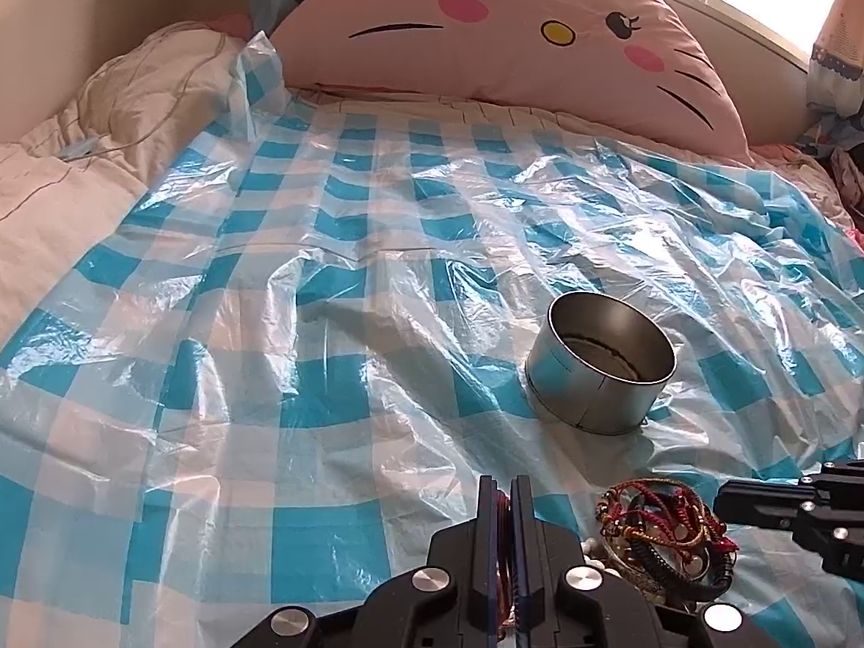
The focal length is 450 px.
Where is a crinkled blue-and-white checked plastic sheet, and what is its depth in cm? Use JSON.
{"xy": [263, 390], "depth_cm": 25.5}
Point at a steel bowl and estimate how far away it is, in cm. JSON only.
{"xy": [590, 392], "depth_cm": 28.0}
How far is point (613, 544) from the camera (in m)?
0.22
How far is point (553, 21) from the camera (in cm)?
70.2
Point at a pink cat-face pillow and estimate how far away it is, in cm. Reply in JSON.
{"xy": [512, 18], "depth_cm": 69.0}
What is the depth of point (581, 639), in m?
0.07
